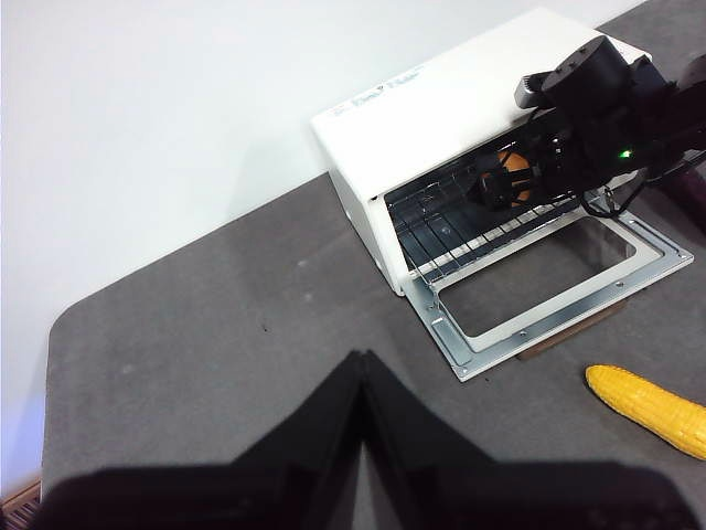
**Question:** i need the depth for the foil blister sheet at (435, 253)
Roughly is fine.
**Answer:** No foil blister sheet in this image

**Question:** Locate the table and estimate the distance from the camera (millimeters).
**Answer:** (222, 320), 758 mm

